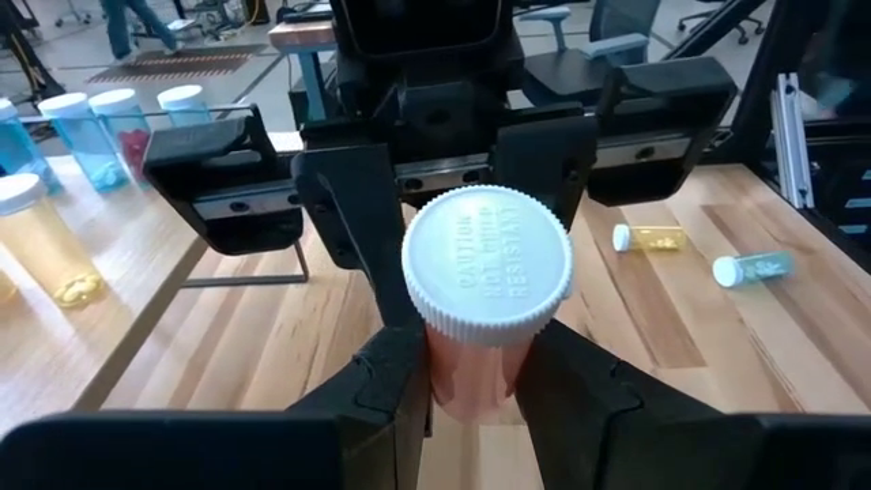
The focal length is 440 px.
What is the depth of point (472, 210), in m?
0.07
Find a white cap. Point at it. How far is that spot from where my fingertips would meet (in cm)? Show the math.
Where the fingertips would meet: at (479, 325), depth ≈ 11.0 cm
White cap: at (485, 244), depth ≈ 6.9 cm
Forward = object depth − fingertip depth = 6.9 − 11.0 = -4.1 cm
Right of the fingertips ≈ -0.3 cm
Down from the fingertips ≈ -2.0 cm
Straight-line distance = √(forward² + right² + down²) = √((-4.1)² + (-0.3)² + (-2.0)²) = 4.6 cm
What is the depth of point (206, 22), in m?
4.91
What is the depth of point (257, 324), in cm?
39.6
